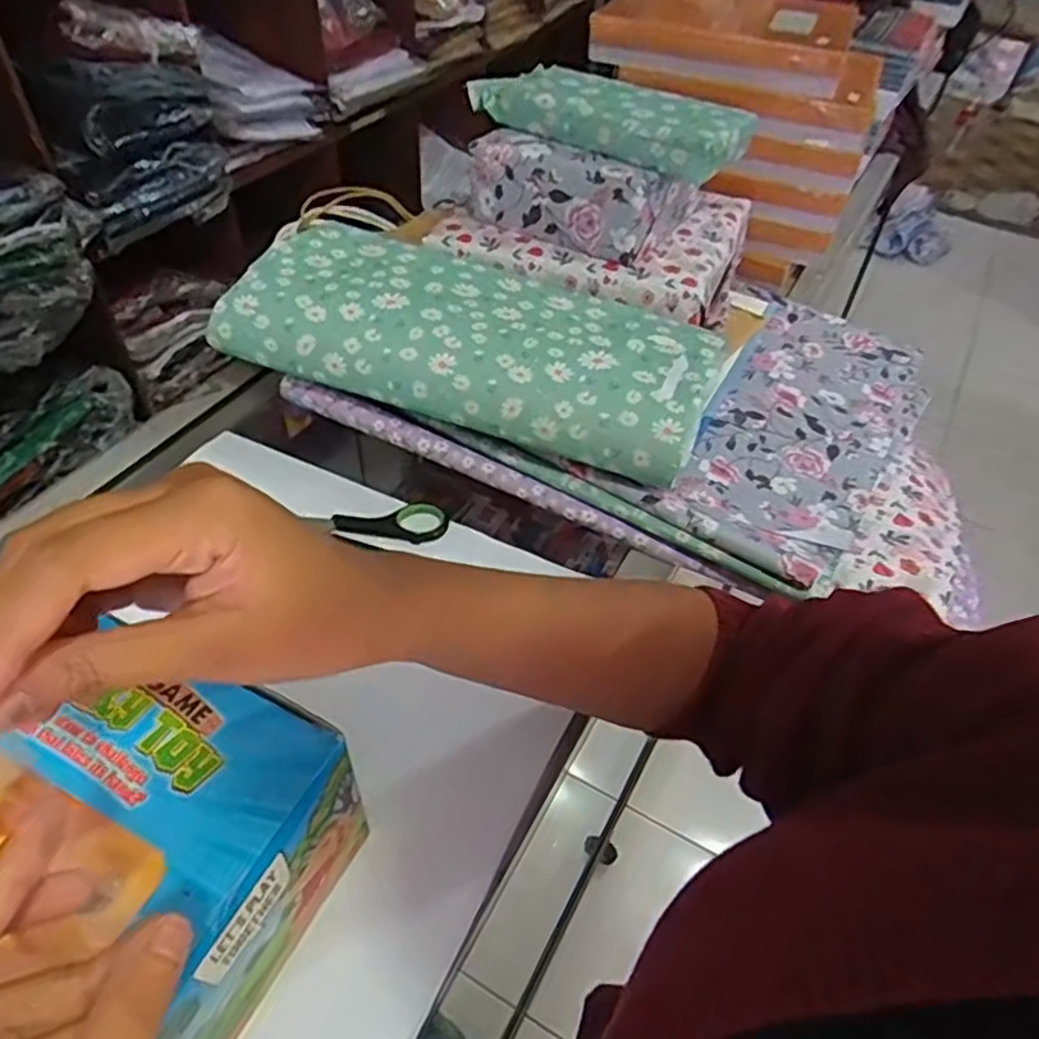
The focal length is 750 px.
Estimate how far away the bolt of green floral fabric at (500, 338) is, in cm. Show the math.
Edges: (235, 284), (700, 423)
Real size ≈ 33.3 cm
Apparent size = √((700 - 235)² + (423 - 284)²) = 485 px
Depth = focal length × real size / apparent size = 750 × 33.3 / 485 = 51.5 cm
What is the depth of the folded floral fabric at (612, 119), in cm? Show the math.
Edges: (466, 86), (746, 152)
Real size ≈ 21.1 cm
Apparent size = √((746 - 466)² + (152 - 86)²) = 288 px
Depth = focal length × real size / apparent size = 750 × 21.1 / 288 = 54.9 cm
